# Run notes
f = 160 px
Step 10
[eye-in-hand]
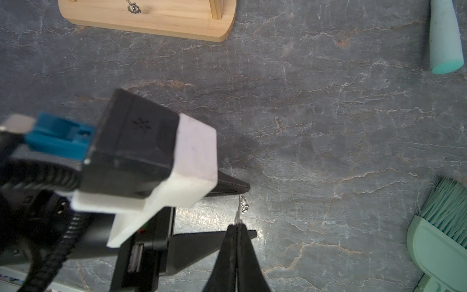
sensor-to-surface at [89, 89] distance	24.1 cm
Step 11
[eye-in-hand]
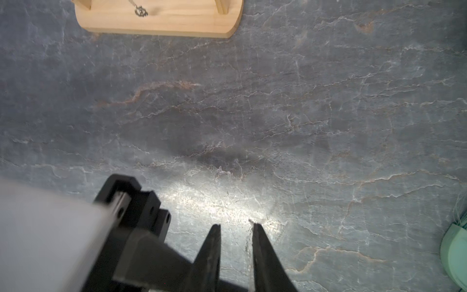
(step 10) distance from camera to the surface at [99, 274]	23.0 cm
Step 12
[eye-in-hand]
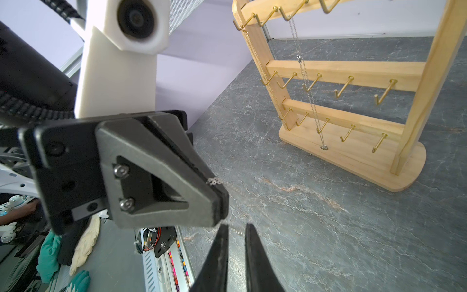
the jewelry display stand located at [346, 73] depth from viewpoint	19.8 cm
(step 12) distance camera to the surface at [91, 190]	8.8 cm
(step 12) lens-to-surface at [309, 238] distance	28.0 cm
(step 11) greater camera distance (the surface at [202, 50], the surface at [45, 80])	The surface at [45, 80]
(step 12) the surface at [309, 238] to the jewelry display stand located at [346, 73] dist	24.7 cm
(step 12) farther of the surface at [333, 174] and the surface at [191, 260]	The surface at [191, 260]
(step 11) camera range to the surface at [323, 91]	21.0 cm
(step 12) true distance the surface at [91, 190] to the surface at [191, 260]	36.9 cm
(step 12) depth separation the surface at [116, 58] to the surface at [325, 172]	23.4 cm
